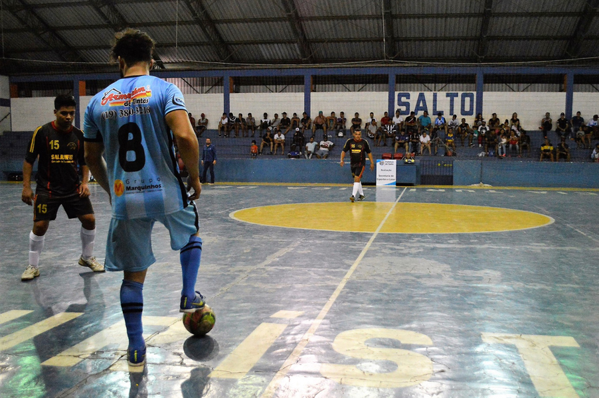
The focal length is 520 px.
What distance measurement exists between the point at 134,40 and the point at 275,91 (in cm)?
3062

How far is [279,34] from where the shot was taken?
99.2 ft

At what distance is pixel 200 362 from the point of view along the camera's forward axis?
11.5ft

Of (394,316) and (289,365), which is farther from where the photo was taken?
(394,316)

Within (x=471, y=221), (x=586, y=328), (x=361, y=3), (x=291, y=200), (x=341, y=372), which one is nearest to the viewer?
(x=341, y=372)

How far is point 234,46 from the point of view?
3206 centimetres

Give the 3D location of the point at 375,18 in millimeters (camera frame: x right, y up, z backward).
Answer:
(4160, 9900, -28422)

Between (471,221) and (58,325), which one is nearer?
(58,325)

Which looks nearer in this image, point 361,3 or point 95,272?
point 95,272

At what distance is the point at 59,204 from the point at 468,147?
2427cm

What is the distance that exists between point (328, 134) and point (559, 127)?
41.6 feet

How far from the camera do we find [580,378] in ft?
10.5

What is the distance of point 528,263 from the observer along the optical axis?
6766 mm

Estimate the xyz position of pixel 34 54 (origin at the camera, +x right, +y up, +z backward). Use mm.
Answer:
(-17505, 9530, -34281)

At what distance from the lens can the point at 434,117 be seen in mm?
31078

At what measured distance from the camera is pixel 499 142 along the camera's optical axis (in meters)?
26.9

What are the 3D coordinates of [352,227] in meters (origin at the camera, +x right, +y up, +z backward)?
(1.02, -0.54, -10.03)

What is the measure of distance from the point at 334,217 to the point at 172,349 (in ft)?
26.7

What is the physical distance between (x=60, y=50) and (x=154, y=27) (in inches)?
291

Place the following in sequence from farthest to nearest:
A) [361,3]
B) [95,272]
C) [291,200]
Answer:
[361,3], [291,200], [95,272]

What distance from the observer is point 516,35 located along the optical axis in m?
29.1

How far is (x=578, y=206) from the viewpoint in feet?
47.3

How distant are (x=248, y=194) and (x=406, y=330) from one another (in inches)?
574
